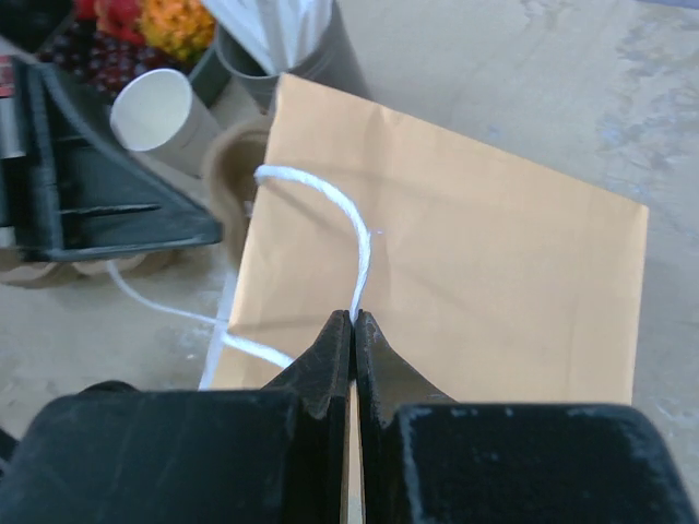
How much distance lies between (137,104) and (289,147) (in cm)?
30.8

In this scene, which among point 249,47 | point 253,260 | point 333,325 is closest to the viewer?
point 333,325

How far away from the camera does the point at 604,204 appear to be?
24.8 centimetres

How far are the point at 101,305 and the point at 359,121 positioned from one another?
0.441m

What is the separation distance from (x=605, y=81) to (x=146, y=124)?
46.2 cm

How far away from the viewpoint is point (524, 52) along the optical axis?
45.0 centimetres

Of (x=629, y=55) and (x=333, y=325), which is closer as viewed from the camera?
(x=333, y=325)

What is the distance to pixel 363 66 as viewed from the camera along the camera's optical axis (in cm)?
49.4

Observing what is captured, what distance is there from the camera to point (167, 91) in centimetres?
42.5

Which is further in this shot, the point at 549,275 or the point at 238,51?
the point at 238,51

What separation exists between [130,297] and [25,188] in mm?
324

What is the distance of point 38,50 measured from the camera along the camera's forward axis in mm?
545

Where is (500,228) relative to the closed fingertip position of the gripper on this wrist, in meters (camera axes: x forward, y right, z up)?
(0.085, 0.079, 0.040)

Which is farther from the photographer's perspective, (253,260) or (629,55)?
(629,55)

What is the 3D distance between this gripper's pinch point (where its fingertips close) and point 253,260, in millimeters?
73

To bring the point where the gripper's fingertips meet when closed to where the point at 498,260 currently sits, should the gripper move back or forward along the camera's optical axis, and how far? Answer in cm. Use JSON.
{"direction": "forward", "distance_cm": 8.3}

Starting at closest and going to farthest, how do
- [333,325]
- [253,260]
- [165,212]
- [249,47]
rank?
[333,325], [253,260], [165,212], [249,47]

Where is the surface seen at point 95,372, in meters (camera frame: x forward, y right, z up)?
(0.494, -0.305, -0.121)

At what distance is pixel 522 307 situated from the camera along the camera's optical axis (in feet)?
0.760

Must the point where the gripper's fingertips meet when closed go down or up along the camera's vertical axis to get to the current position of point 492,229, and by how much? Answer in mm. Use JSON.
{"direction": "up", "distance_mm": 39}

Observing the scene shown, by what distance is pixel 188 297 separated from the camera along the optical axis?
0.485 meters

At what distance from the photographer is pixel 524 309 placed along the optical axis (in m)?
0.232

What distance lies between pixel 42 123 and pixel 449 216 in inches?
8.34

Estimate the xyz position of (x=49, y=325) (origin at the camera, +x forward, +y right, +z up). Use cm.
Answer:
(52.3, -38.0, -7.1)

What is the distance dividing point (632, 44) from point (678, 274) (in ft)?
0.772

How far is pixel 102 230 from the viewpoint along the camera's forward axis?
8.84 inches

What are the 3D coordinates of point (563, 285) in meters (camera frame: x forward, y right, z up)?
(0.236, 0.113, -0.009)
